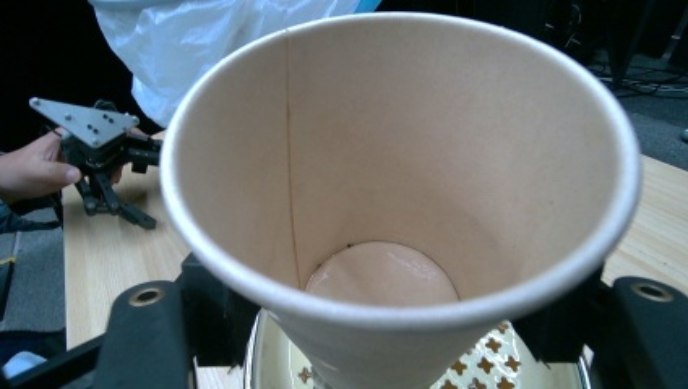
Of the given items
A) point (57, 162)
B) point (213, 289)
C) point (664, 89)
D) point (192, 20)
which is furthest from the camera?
point (664, 89)

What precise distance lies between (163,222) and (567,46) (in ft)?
6.611

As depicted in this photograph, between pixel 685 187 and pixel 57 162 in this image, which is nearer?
pixel 685 187

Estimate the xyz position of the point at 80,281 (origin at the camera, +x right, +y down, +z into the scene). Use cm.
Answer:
(-28.8, 9.6, 38.3)

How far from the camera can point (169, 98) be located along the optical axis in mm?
274

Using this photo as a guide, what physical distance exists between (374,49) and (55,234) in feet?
6.239

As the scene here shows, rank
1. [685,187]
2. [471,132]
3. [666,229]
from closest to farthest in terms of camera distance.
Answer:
[471,132] < [666,229] < [685,187]

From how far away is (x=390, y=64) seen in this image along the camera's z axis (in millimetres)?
89

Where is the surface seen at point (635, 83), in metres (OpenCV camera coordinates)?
(1.349, -0.513, 1.618)

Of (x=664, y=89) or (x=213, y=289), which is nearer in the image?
(x=213, y=289)

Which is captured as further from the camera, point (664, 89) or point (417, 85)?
point (664, 89)

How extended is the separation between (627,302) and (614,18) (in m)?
2.171

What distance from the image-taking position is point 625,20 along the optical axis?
1466 millimetres

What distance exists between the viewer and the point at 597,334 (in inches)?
2.67

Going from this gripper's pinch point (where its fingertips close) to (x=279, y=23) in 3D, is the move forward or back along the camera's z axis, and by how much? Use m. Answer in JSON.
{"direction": "forward", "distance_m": 0.123}

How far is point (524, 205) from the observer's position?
8.1 cm

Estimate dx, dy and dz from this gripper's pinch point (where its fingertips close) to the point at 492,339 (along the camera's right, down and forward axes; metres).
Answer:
(0.065, 0.065, 0.061)

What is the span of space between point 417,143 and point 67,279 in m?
0.450

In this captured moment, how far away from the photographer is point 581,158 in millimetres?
63

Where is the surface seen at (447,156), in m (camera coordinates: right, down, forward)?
(0.029, -0.011, 0.100)

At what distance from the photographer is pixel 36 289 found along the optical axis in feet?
4.284

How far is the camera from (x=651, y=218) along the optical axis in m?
0.329

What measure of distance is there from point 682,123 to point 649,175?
1.493 meters

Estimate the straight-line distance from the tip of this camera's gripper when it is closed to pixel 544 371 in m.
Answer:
0.114

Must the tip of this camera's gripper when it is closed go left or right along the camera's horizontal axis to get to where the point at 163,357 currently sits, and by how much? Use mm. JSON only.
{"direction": "left", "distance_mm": 36}

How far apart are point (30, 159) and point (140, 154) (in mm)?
106

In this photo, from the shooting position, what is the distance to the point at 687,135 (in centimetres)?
132.3
